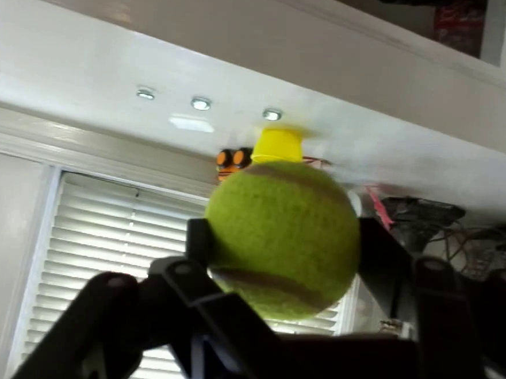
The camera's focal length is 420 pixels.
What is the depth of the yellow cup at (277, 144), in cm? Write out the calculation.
Actual size ≈ 5.3 cm
Opposite edges: (255, 145), (301, 143)
Size in pixels = √((301 - 255)² + (145 - 143)²) = 46 px
Depth = focal length × actual size / size in pixels = 420 × 5.3 / 46 = 48.4 cm
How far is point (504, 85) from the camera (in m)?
0.414
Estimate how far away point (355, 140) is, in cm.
46.5
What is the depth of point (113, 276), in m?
0.115
